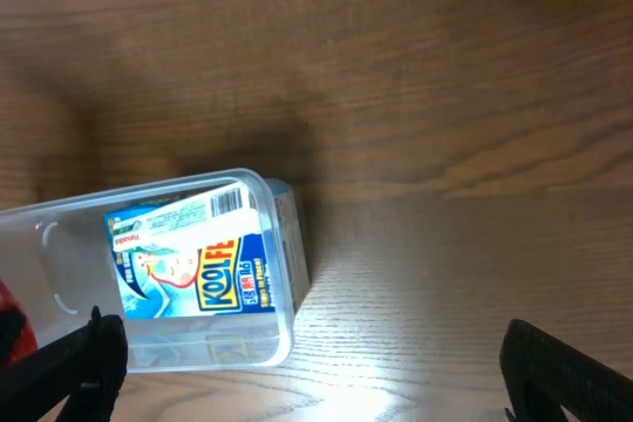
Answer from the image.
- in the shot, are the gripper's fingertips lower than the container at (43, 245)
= yes
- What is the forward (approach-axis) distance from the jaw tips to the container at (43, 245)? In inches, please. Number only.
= 10.9
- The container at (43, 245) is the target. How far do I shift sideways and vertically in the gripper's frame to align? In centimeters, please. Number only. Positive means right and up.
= [-29.0, -13.2]
